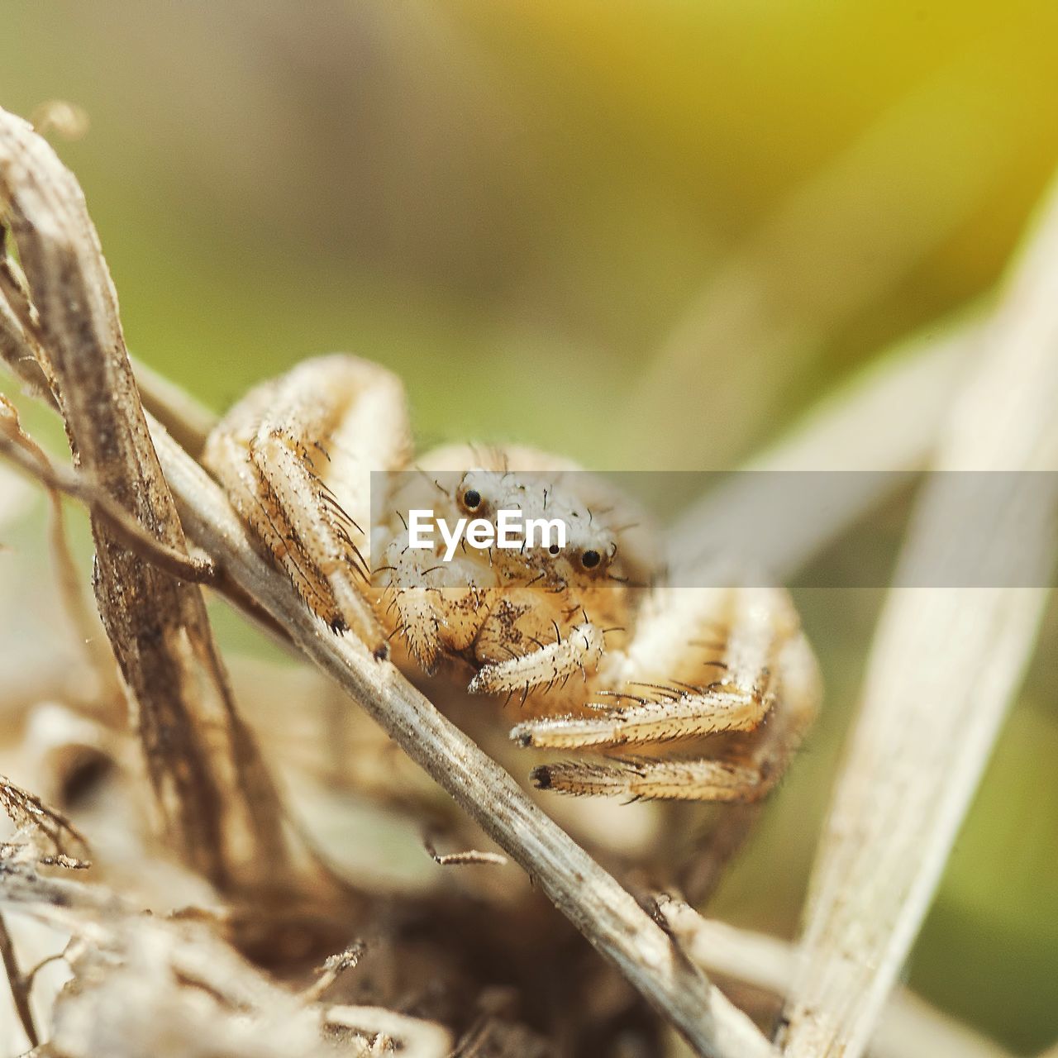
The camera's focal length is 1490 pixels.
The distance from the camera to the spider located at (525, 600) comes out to 0.022m.
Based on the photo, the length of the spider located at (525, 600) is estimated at 0.010m.
